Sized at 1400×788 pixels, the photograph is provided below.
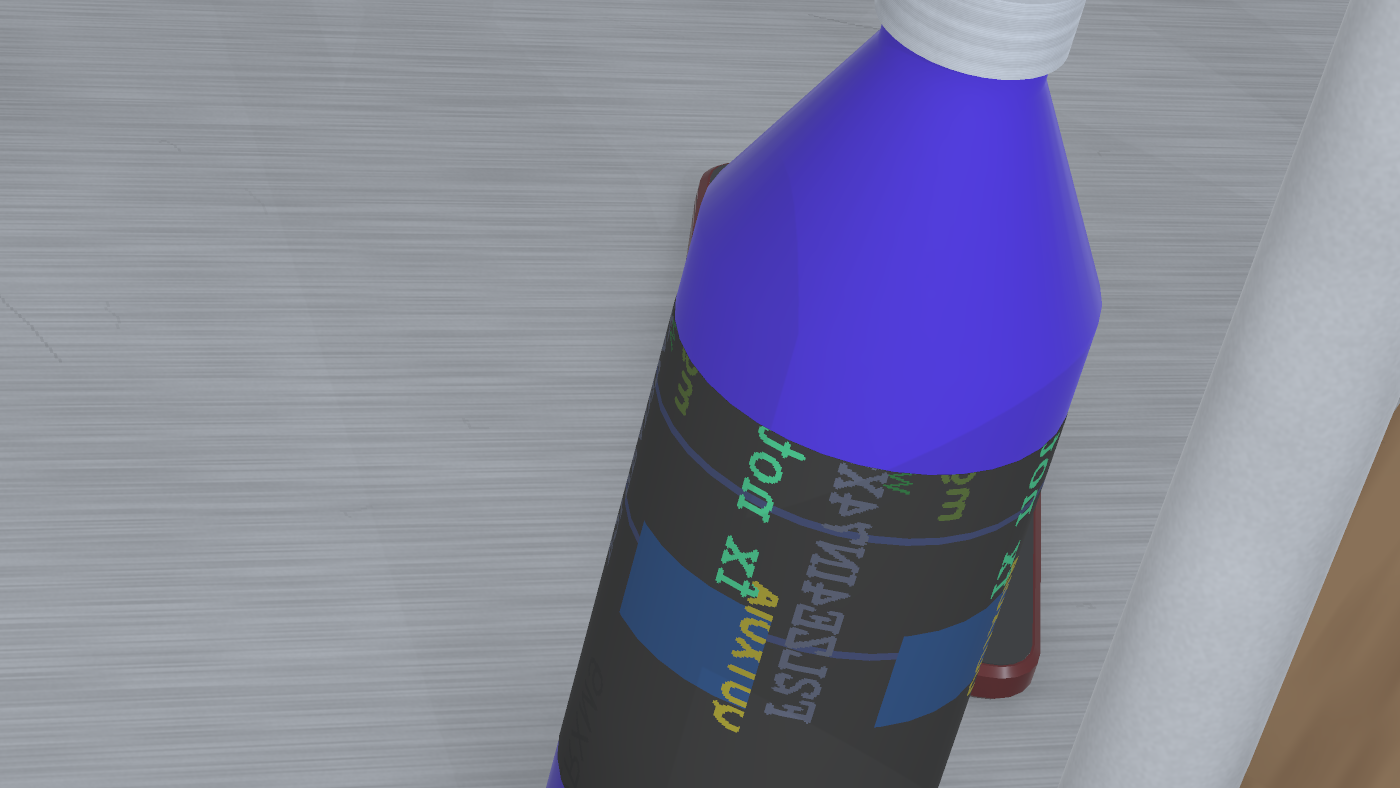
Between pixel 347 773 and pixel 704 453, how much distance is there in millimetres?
108

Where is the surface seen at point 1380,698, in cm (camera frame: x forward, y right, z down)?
(43.5, 7.9, 3.5)

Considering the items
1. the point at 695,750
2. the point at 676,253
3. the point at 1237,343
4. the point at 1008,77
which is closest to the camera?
the point at 1237,343

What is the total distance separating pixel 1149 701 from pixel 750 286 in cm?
16.8

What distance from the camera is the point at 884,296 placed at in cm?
55.5

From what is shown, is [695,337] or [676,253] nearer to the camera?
[695,337]

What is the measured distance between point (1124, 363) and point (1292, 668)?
1.225 feet

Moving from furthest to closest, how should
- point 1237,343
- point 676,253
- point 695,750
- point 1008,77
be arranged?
point 676,253, point 695,750, point 1008,77, point 1237,343

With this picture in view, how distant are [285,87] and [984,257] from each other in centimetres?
30.0

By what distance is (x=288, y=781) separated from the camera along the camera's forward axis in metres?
0.642

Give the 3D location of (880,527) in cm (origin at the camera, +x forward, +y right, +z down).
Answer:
(57.3, 2.8, 2.0)

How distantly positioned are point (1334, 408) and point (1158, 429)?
408 mm

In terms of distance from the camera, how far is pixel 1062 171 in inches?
22.31

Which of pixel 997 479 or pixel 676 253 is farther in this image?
pixel 676 253

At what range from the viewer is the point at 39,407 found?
2.331 ft

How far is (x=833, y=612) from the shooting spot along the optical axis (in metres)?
0.583

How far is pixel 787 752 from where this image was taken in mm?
599

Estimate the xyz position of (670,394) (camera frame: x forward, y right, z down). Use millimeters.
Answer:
(586, -5, 0)

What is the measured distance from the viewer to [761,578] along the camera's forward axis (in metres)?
0.582

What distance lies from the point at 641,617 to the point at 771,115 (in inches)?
10.82

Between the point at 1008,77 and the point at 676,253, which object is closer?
the point at 1008,77

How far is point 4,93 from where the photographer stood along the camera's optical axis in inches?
31.27

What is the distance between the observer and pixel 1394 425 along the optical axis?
48.2cm
